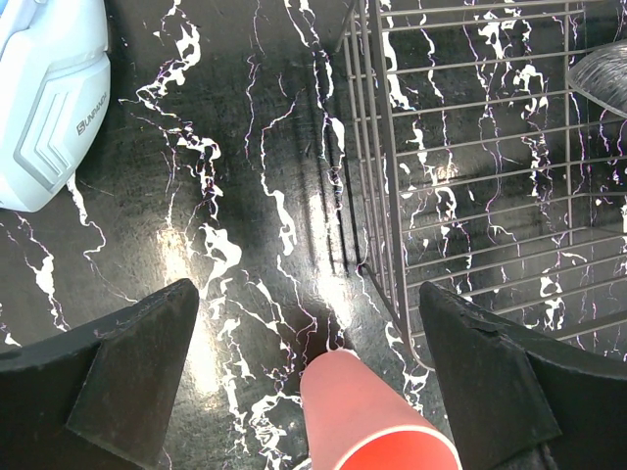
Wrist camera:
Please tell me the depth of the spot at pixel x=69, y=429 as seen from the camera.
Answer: 2.8 inches
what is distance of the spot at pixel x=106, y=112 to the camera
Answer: 10.4 inches
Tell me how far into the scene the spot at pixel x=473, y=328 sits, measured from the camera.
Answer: 3.9 inches
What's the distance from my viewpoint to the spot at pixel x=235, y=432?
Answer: 12.7 inches
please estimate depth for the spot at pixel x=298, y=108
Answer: 11.6 inches
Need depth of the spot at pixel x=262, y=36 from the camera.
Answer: 11.1 inches
